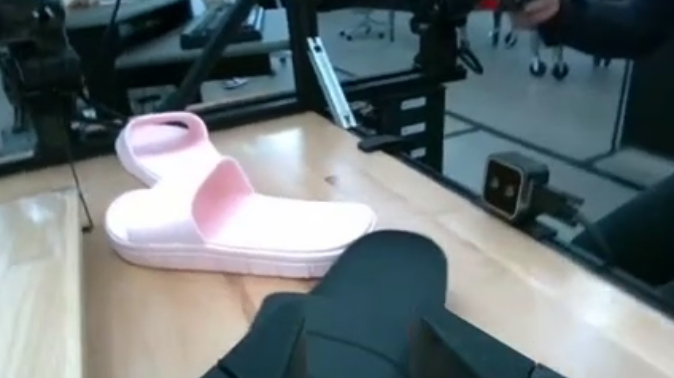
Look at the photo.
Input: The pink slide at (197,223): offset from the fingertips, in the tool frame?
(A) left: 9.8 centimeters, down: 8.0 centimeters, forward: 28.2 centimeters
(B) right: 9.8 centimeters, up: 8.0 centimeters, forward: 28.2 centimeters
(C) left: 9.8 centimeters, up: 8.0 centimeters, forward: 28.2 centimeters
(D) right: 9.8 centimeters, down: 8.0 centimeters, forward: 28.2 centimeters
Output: (A) left: 9.8 centimeters, down: 8.0 centimeters, forward: 28.2 centimeters
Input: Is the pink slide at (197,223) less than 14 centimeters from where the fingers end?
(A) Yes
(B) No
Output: (B) No
